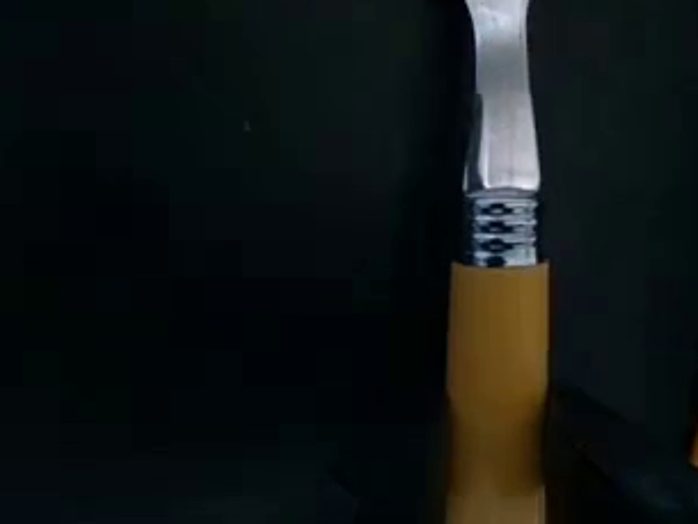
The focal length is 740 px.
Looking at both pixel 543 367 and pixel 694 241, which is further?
pixel 694 241

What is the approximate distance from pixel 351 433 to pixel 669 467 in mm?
57

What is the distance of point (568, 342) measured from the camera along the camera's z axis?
4.90 inches

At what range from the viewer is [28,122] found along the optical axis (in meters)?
0.096

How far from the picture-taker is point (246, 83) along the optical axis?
0.335 ft

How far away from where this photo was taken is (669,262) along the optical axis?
0.124 meters

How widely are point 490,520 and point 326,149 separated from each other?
0.056m

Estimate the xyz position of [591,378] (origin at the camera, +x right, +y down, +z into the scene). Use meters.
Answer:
(0.043, 0.021, 0.128)

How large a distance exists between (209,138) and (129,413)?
41mm

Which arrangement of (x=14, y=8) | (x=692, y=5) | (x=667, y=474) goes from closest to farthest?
1. (x=667, y=474)
2. (x=14, y=8)
3. (x=692, y=5)

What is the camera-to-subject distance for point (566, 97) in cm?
11.4

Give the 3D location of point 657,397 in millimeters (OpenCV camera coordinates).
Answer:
(57, 25, 131)

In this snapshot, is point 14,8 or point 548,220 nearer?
point 14,8

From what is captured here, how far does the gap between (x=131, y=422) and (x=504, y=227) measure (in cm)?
6.0

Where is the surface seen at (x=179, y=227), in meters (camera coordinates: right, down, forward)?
(-0.023, -0.005, 0.104)

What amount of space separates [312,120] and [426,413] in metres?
0.043

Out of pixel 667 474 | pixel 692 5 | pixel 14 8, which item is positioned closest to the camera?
pixel 667 474

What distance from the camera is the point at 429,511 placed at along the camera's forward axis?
0.242 feet

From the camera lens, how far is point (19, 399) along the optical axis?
0.345 ft

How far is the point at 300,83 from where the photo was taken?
0.340 ft

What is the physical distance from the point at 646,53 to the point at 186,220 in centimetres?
7.5

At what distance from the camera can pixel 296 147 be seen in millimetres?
106
